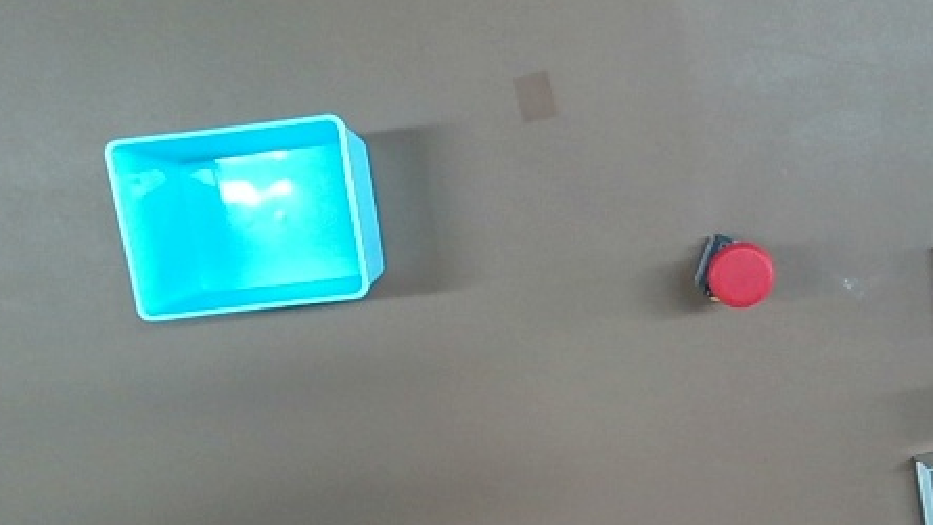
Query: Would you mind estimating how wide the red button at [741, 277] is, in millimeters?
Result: 38 mm.
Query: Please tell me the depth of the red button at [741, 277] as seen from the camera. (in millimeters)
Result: 480 mm.
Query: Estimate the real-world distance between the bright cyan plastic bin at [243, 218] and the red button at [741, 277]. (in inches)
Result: 13.2 in.
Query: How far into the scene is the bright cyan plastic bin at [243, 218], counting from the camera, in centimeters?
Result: 55.1 cm.
